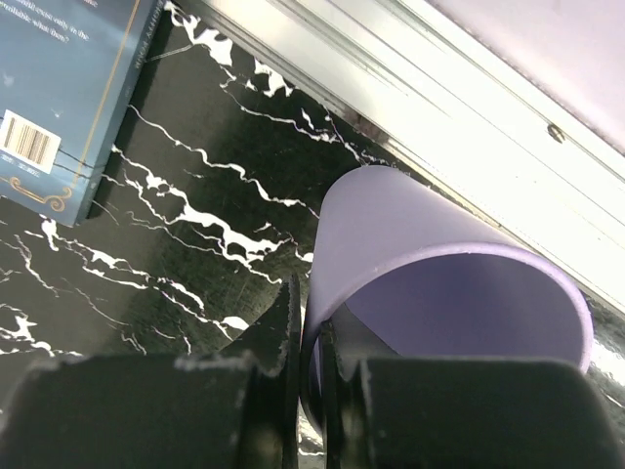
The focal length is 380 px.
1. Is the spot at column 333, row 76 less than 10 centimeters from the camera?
No
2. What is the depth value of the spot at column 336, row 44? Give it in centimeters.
Around 20 centimeters
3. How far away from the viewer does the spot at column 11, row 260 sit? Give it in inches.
Around 10 inches
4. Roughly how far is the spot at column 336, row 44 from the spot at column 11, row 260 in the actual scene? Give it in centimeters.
Around 25 centimeters
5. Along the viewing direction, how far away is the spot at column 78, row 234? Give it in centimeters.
Around 25 centimeters
